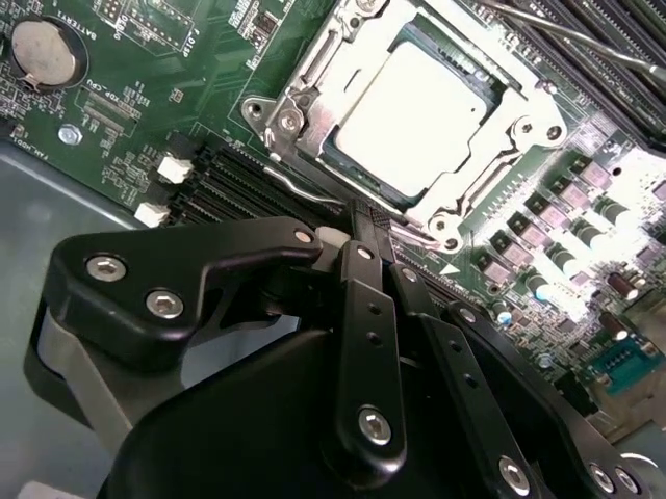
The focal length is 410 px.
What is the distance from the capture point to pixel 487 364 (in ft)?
0.348

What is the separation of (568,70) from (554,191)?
44 mm

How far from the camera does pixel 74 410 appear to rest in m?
0.077

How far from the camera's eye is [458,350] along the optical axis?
0.096 metres

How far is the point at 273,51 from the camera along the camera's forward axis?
138 mm

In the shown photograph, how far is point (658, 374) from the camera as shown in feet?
0.607

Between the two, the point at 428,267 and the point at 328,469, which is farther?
the point at 428,267

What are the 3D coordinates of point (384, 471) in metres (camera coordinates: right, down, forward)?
(0.008, 0.033, 0.060)

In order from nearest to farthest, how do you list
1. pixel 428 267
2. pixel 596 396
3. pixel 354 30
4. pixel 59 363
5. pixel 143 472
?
1. pixel 143 472
2. pixel 59 363
3. pixel 354 30
4. pixel 428 267
5. pixel 596 396

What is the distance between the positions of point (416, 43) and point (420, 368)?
102 millimetres

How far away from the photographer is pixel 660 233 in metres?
0.170

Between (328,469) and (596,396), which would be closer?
(328,469)

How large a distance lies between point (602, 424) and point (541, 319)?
5.6 centimetres

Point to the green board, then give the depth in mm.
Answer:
[135, 94], 145 mm

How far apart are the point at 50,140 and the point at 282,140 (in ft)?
0.287

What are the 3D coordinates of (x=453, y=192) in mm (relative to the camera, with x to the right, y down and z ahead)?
(45, -20, 154)

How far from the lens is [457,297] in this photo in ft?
0.600

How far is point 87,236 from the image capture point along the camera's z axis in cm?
7.8
